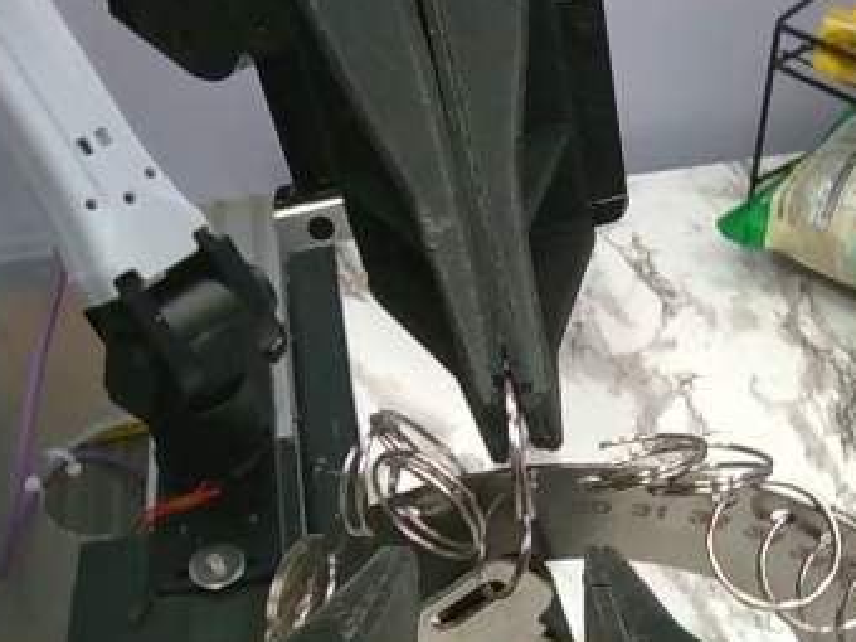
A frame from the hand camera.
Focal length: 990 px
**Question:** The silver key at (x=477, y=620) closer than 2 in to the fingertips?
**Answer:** yes

